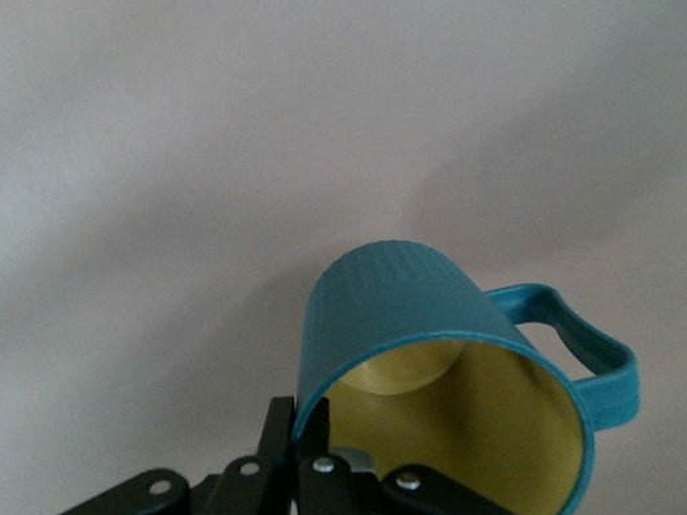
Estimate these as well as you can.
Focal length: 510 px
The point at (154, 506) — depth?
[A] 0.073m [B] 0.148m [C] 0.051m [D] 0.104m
D
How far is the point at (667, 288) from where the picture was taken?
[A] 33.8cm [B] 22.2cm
A
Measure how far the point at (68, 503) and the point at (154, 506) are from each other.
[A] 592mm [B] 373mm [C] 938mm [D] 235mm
B
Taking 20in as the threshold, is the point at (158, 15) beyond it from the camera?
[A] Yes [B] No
B
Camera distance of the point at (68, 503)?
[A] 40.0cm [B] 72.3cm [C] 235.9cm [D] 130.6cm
A
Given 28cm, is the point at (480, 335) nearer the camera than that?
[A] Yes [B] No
A
